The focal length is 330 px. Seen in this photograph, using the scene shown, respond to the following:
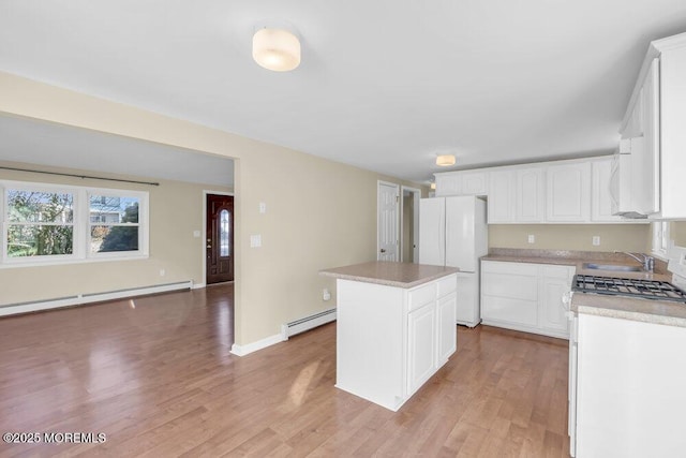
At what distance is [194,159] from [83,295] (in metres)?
3.00

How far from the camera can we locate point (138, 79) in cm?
209

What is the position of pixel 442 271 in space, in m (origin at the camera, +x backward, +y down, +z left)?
(-2.79, 0.37, -0.85)

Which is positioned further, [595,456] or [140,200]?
[140,200]

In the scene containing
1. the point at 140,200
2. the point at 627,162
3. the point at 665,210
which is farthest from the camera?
the point at 140,200

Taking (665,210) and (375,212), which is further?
(375,212)

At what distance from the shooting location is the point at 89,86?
7.16 feet

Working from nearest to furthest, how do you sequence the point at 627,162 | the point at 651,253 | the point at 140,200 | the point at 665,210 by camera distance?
the point at 665,210
the point at 627,162
the point at 651,253
the point at 140,200

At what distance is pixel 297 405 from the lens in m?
2.38

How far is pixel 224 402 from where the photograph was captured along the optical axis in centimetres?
243

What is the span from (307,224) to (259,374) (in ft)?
6.06

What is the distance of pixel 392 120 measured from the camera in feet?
9.42

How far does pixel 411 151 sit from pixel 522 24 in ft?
8.15

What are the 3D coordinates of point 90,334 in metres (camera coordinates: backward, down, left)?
(-3.93, 1.27, 3.05)

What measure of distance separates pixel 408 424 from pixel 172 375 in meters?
2.05

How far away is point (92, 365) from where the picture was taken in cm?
307

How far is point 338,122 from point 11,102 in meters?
2.22

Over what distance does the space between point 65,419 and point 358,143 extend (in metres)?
3.36

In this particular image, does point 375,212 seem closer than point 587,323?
No

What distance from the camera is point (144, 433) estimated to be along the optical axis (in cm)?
206

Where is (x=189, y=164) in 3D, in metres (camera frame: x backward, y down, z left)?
(-5.07, -1.00, 2.39)

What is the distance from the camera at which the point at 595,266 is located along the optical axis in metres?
3.37

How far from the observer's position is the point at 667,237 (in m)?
2.70
